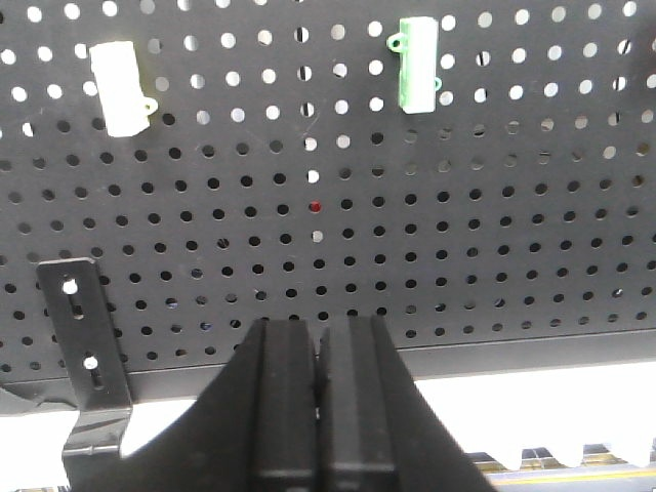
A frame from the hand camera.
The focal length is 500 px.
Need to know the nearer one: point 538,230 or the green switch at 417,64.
green switch at 417,64
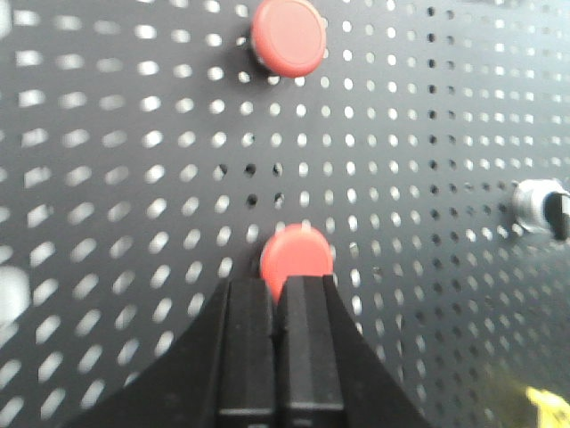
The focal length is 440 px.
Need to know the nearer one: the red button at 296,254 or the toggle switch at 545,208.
red button
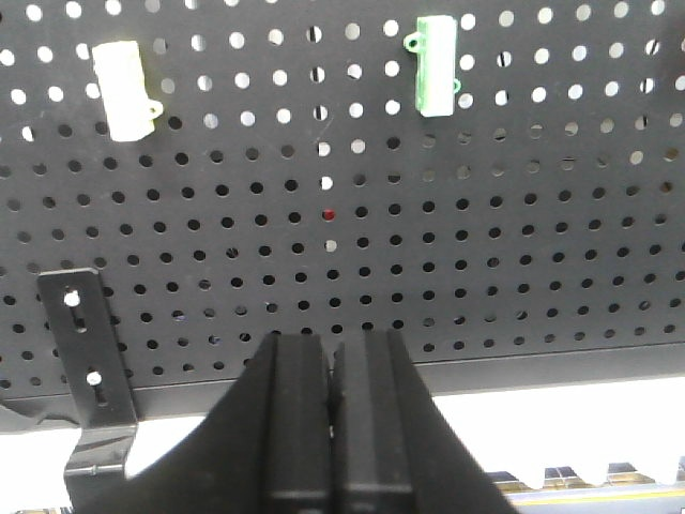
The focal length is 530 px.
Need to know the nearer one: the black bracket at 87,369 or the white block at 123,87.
white block
